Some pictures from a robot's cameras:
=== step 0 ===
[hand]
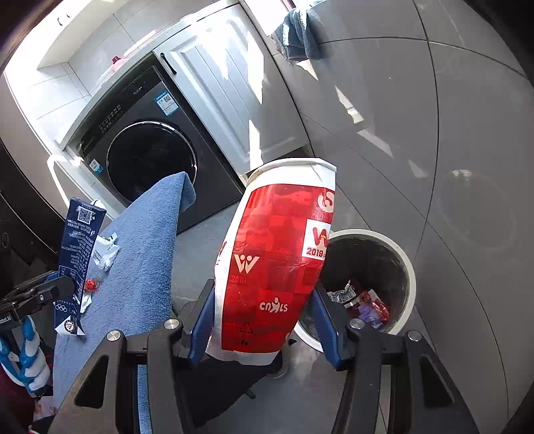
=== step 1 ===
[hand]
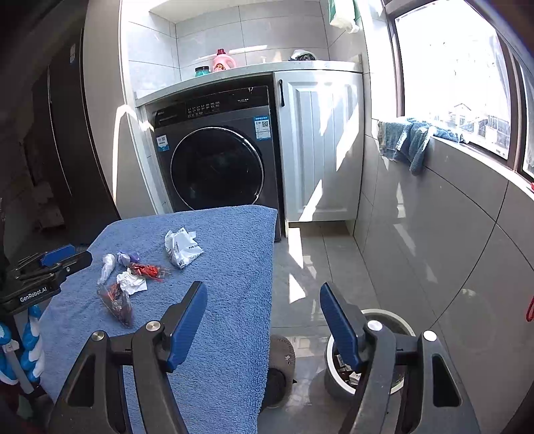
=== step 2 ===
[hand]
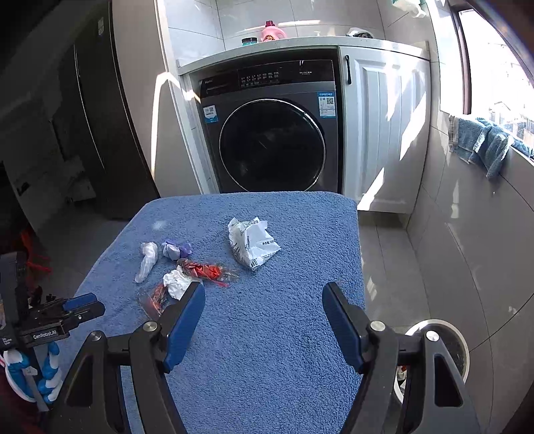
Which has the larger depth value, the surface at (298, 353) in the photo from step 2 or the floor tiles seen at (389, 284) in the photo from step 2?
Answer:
floor tiles seen at (389, 284) in the photo from step 2
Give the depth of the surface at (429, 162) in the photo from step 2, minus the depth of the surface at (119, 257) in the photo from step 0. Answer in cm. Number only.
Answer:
29.9
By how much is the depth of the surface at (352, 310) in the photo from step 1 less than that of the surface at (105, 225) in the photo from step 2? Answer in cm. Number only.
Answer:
154.4
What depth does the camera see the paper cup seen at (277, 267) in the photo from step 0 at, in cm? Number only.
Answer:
10.5
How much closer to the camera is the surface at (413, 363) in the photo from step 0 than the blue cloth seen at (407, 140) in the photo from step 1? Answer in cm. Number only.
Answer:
40.0
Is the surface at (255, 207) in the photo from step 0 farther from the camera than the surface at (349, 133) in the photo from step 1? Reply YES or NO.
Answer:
NO.
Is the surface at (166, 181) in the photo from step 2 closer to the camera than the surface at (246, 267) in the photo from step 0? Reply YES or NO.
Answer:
NO.
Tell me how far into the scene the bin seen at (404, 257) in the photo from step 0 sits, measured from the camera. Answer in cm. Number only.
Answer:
31.2
